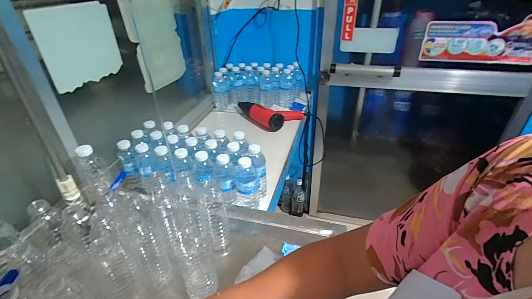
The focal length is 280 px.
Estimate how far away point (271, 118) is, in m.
1.153
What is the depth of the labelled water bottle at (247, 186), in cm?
69.4
